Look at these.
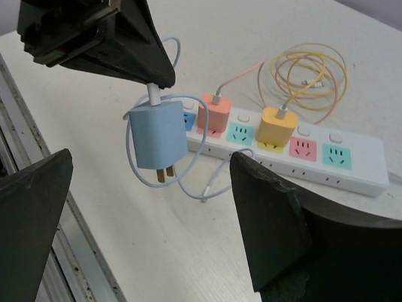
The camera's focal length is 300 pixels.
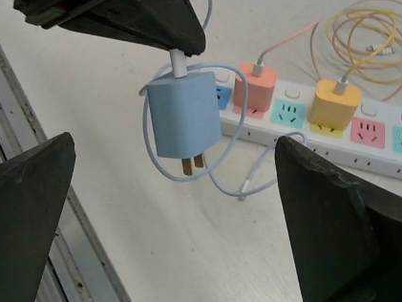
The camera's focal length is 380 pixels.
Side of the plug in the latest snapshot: right.
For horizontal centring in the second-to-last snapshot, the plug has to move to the left.
